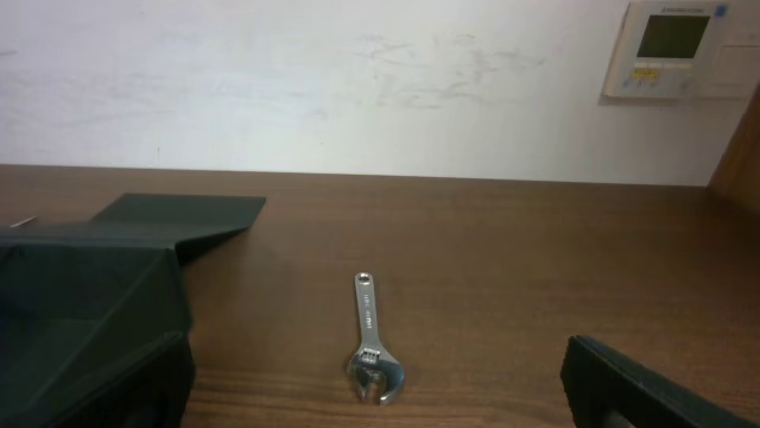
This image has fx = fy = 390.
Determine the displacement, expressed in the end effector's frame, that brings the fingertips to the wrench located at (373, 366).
Left 0.3 centimeters; down 15.6 centimeters; forward 14.5 centimeters.

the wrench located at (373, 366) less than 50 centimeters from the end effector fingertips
Yes.

